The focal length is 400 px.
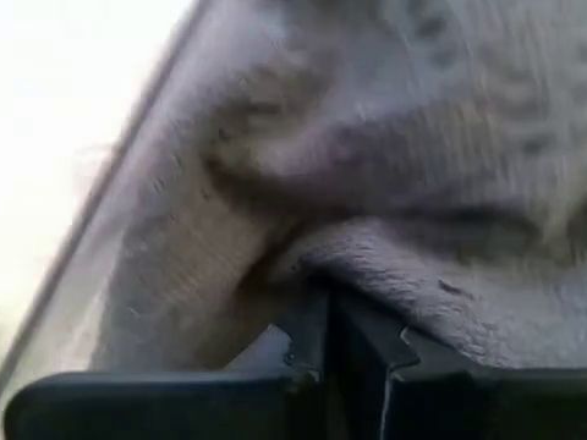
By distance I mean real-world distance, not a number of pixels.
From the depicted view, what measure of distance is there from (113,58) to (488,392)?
14.2 centimetres

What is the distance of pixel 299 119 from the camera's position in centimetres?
11.5

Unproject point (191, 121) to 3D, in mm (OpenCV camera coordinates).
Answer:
(-31, -30, 119)

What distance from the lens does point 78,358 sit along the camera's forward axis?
14.3cm

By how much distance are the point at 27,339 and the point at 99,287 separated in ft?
0.128

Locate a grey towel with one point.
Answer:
(471, 159)

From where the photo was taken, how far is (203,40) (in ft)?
0.406

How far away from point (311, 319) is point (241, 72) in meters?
0.074

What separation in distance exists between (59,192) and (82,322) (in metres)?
0.047

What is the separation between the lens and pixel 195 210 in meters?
0.120

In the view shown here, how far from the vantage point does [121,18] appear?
128mm

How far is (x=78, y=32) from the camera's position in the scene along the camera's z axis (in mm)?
126

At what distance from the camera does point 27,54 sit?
12.5 centimetres

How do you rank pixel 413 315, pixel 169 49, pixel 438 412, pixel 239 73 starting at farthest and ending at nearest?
pixel 169 49 > pixel 239 73 > pixel 413 315 > pixel 438 412

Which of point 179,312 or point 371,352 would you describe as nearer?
point 371,352

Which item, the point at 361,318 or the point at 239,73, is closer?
the point at 361,318

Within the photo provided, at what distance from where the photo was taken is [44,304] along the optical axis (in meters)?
0.146

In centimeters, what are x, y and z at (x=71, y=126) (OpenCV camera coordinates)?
(-7.5, -3.2, 13.3)
